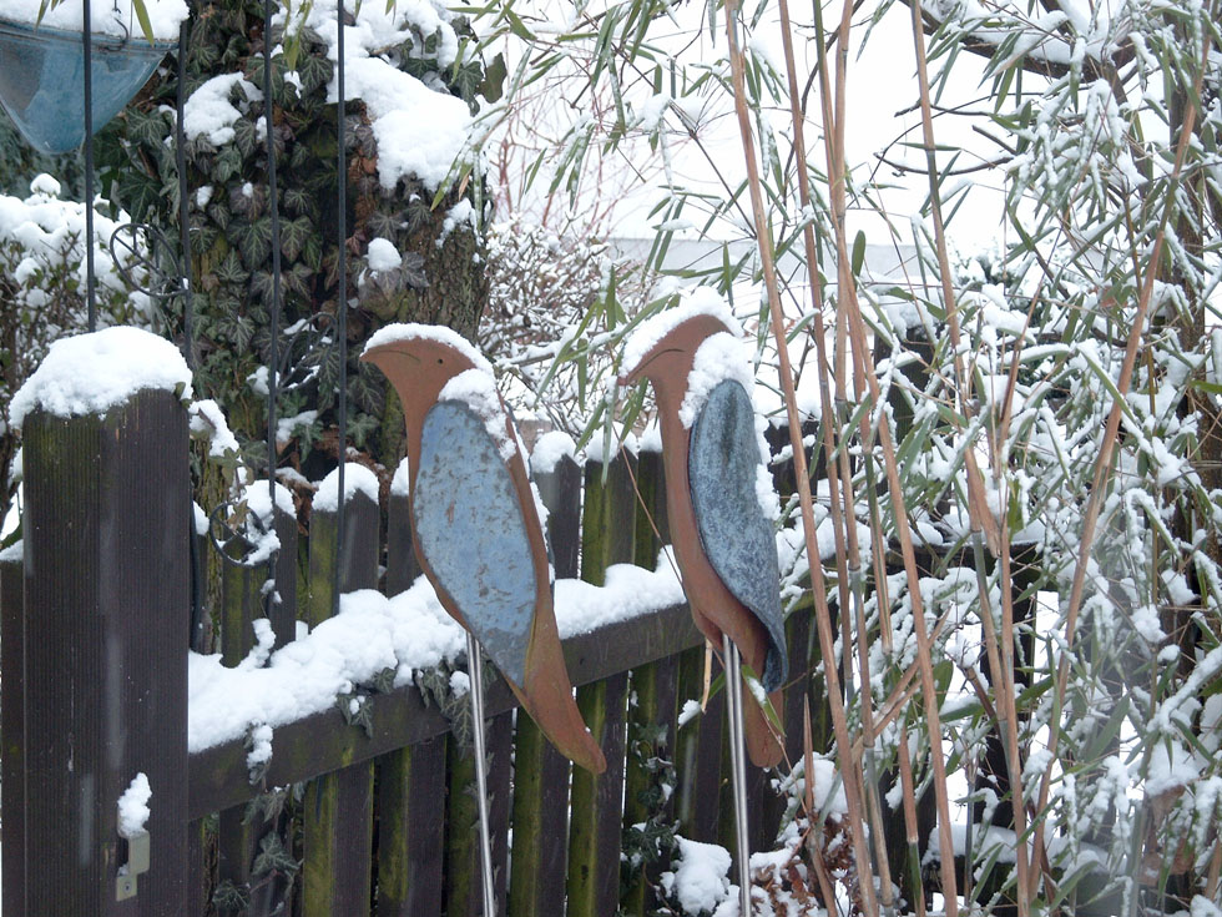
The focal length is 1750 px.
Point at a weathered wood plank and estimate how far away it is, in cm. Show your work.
Location: (414, 718)
Opposite edges: (193, 789), (691, 624)
Apparent size = √((691 − 193)² + (789 − 624)²) = 525 px
Physical size ≈ 44.6 cm
Depth = focal length × physical size ÷ apparent size = 1750 × 44.6 ÷ 525 = 148.7 cm
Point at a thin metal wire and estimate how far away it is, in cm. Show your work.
Location: (187, 343)
Opposite edges: (182, 24), (197, 648)
Apparent size = √((197 − 182)² + (648 − 24)²) = 624 px
Physical size ≈ 47.0 cm
Depth = focal length × physical size ÷ apparent size = 1750 × 47.0 ÷ 624 = 131.8 cm
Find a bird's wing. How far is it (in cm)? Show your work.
Location: (736, 514)
Opposite edges: (711, 392), (773, 689)
Apparent size = √((773 − 711)² + (689 − 392)²) = 303 px
Physical size ≈ 23.0 cm
Depth = focal length × physical size ÷ apparent size = 1750 × 23.0 ÷ 303 = 132.8 cm
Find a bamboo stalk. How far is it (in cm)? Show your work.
Location: (1114, 428)
Opposite edges: (1033, 846), (1213, 4)
Apparent size = √((1213 − 1033)² + (846 − 4)²) = 861 px
Physical size ≈ 64.4 cm
Depth = focal length × physical size ÷ apparent size = 1750 × 64.4 ÷ 861 = 130.9 cm
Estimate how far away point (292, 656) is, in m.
1.42
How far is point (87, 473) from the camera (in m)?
1.19
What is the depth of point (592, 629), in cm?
169.2
